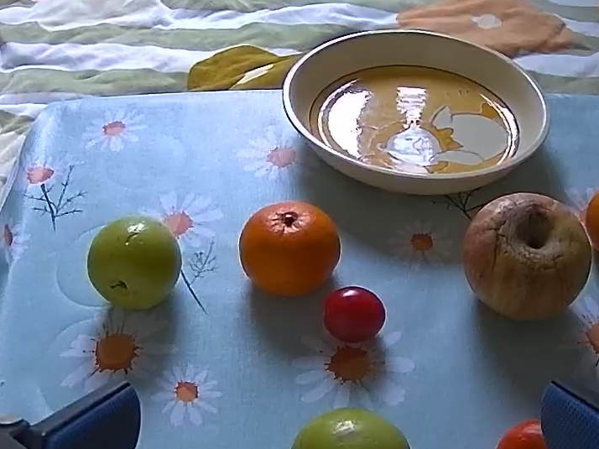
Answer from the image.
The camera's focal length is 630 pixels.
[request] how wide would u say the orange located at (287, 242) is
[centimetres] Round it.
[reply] Probably around 6 cm.
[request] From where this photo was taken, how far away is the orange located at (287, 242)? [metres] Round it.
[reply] It's 0.34 m away.
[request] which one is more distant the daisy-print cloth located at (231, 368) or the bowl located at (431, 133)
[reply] Probably the bowl.
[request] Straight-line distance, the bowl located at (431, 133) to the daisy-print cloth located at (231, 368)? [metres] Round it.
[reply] ~0.24 m
